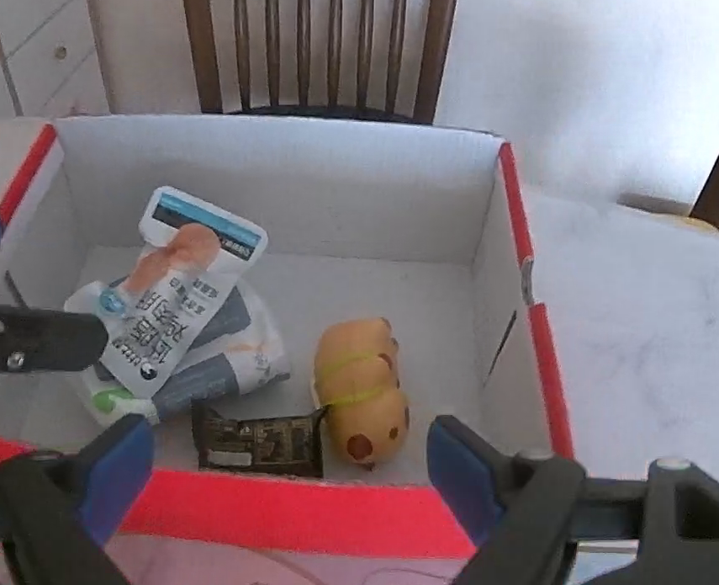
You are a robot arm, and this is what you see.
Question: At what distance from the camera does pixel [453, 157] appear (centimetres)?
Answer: 36 centimetres

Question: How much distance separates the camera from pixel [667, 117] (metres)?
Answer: 1.11 metres

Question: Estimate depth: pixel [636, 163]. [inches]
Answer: 47 inches

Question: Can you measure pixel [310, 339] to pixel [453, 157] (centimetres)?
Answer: 14 centimetres

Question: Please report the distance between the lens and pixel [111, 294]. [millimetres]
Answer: 323 millimetres

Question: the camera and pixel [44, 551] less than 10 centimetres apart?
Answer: yep

